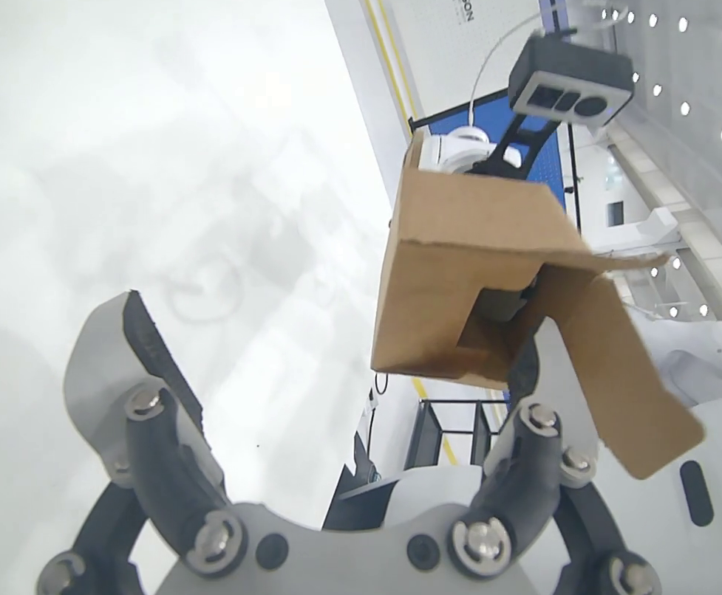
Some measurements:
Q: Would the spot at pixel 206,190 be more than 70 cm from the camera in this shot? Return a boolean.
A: False
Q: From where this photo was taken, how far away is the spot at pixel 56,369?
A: Roughly 19.9 cm.
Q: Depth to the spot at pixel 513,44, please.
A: Roughly 238.6 cm.
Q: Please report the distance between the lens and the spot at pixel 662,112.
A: Roughly 479.0 cm.
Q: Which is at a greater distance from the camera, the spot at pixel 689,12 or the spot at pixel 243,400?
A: The spot at pixel 689,12.
